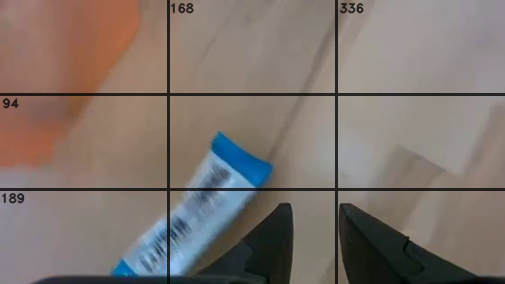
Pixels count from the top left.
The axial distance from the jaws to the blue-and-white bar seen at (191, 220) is 1.1in.
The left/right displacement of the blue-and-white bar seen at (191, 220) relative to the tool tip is 2.3in to the left.
